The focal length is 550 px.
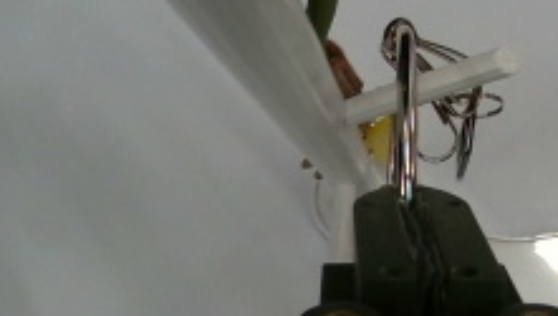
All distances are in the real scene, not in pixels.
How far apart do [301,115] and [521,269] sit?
0.167 m

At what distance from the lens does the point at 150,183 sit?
329 millimetres

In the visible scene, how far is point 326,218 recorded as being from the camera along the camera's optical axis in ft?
0.944

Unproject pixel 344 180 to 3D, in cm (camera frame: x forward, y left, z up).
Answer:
(20.2, -2.5, -0.8)

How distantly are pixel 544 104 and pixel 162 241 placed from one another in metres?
0.221

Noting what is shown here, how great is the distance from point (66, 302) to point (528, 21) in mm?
301

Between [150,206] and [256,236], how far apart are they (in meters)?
0.066

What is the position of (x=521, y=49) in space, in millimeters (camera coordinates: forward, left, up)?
(284, -130, 59)

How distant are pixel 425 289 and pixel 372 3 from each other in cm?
26.1

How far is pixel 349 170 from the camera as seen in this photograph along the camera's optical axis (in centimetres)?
19.1

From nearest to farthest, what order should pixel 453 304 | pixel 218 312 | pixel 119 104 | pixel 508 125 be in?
pixel 453 304 → pixel 508 125 → pixel 218 312 → pixel 119 104

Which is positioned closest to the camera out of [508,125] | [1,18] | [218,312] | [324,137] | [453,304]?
[453,304]

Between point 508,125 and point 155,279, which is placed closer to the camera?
point 508,125

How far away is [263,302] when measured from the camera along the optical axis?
11.47 inches

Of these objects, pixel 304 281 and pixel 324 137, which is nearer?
pixel 324 137

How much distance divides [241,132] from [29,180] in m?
0.135

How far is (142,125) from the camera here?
1.114 feet

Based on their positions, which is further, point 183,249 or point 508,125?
point 183,249

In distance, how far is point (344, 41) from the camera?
315 millimetres

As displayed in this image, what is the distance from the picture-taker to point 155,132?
13.22 inches

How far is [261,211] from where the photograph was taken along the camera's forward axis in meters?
0.305

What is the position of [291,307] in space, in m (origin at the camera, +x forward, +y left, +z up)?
(0.286, -0.007, -0.079)

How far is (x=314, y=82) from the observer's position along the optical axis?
0.418 feet
